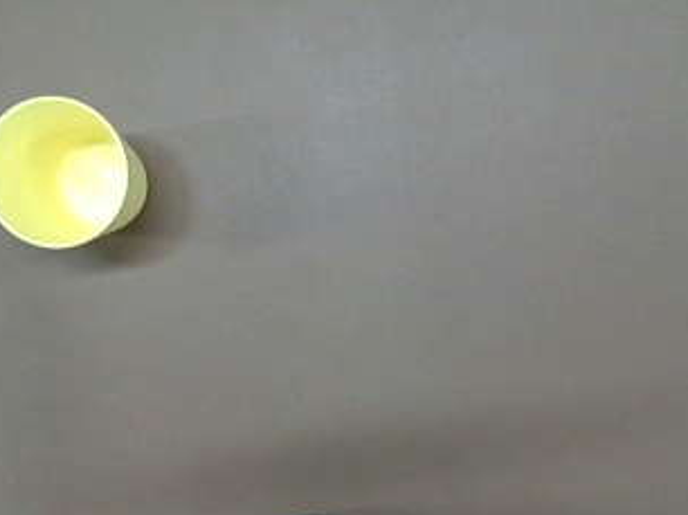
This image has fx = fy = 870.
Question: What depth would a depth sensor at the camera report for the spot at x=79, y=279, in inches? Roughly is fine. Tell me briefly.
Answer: 21 inches.

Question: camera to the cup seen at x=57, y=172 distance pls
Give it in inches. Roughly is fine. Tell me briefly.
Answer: Around 21 inches.

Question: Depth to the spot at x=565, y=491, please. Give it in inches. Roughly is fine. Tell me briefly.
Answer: Around 21 inches.

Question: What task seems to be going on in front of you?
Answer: No action is visible, so I can't tell for sure, but I may be about to pick something up from the grey surface or may have just put it down.

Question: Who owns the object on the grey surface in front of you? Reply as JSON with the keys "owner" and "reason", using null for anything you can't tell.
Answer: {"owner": null, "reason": "The photo doesn't show who owns it."}

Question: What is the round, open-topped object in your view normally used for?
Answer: It looks like a cup, which is normally used for holding drinks.

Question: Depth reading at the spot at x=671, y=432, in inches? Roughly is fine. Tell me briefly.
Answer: I'd say 21 inches.

